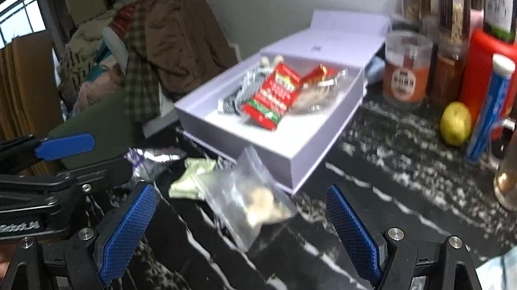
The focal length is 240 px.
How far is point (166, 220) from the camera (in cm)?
25.7
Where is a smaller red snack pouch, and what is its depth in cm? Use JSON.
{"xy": [278, 91], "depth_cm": 37.5}
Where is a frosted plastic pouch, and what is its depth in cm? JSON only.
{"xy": [244, 195], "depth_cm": 23.4}
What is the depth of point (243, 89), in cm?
38.0
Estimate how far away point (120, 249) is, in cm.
7.0
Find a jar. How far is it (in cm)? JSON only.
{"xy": [406, 50], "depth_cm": 27.6}
